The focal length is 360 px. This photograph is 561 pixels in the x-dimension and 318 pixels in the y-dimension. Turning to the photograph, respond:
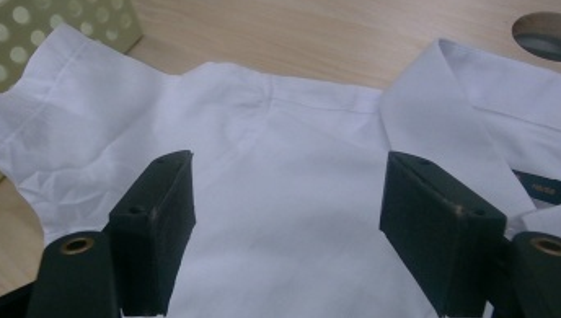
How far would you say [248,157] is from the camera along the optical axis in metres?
0.205

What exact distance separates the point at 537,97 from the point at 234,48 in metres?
0.184

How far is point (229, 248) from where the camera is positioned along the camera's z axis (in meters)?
0.178

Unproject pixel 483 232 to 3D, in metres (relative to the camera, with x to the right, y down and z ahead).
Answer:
(0.039, 0.014, 0.071)

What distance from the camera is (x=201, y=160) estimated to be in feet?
0.677

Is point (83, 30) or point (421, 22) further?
point (421, 22)

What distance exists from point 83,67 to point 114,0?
3.03 inches

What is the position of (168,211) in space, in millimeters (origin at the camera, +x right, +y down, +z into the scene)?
(-25, 11, 77)

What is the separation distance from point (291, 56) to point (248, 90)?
0.045m

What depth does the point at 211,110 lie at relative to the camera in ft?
0.731

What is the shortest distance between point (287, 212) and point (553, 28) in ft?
0.758

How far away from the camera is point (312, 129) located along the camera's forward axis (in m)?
0.211

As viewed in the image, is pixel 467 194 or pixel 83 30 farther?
pixel 83 30

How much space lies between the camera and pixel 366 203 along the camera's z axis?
186 mm

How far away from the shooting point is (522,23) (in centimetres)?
25.7

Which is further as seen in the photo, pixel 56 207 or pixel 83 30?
pixel 83 30

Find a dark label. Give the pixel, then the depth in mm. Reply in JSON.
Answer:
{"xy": [543, 189], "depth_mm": 168}

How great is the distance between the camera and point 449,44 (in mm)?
201
